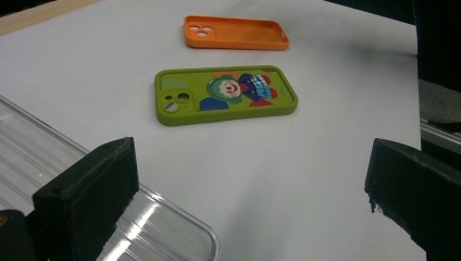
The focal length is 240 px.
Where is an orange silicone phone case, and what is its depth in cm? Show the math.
Position in the image: (212, 32)
Edge pixels: (185, 31), (285, 34)
Apparent size = sqrt((285 - 185)^2 + (34 - 31)^2) = 100 px
Actual size ≈ 15.3 cm
Distance = focal length * actual size / apparent size = 240 * 15.3 / 100 = 36.7 cm
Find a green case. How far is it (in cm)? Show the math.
Position in the image: (223, 94)
Edge pixels: (155, 98), (292, 90)
Apparent size = sqrt((292 - 155)^2 + (98 - 90)^2) = 137 px
Actual size ≈ 14.9 cm
Distance = focal length * actual size / apparent size = 240 * 14.9 / 137 = 26.1 cm
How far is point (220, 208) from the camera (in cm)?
18.4
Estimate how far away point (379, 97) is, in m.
0.304
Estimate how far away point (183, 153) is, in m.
0.212
